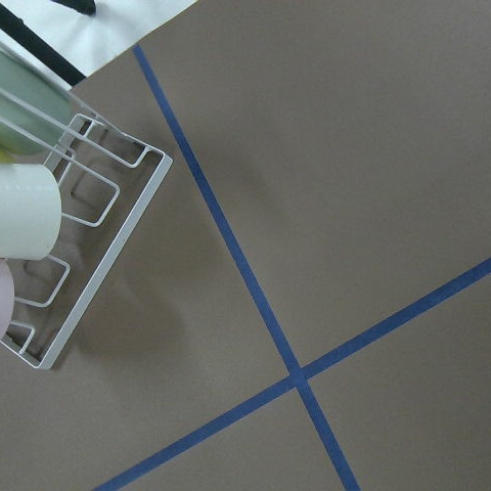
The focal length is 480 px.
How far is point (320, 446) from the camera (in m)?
0.349
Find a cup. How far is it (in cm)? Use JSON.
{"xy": [20, 212], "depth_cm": 34.2}
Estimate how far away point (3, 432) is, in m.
0.430
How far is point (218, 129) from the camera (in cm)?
45.1
